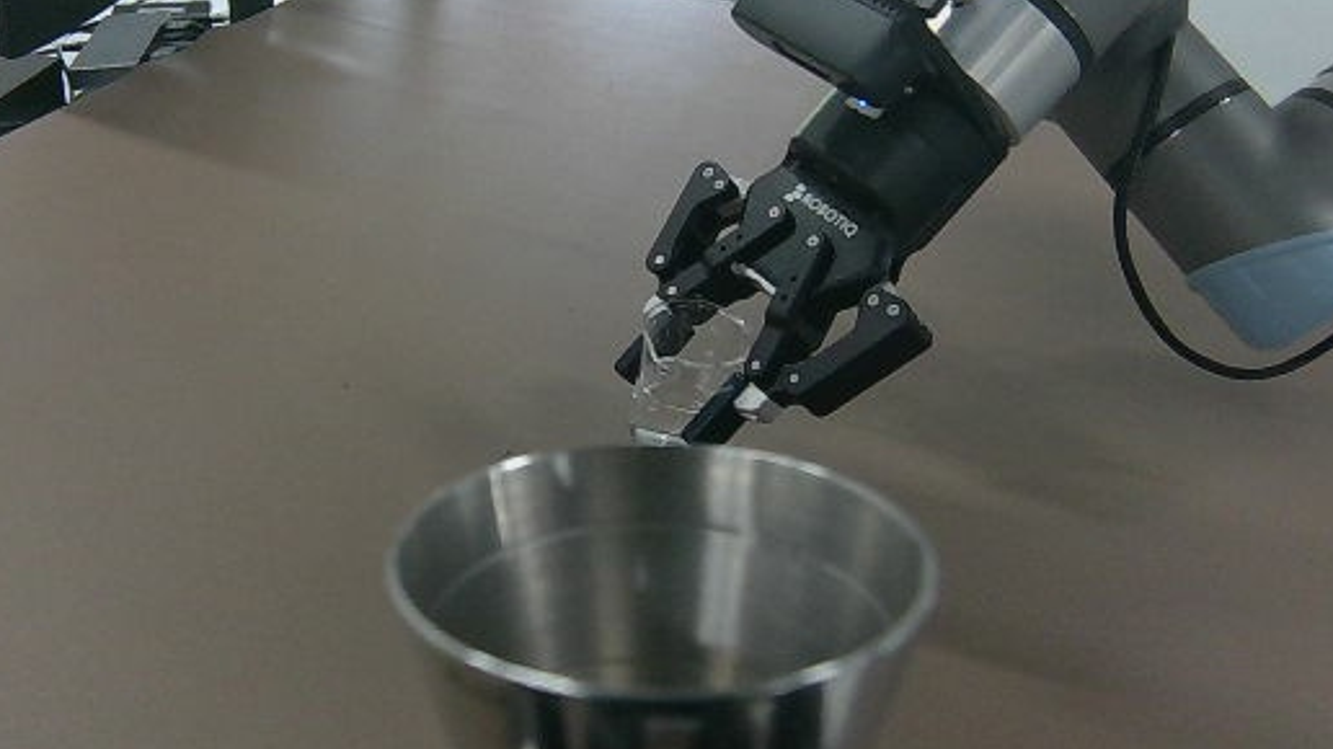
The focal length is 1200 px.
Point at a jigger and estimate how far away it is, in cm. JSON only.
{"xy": [665, 634], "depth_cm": 23.9}
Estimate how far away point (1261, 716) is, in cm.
48.3
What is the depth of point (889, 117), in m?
0.49
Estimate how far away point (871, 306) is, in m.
0.48
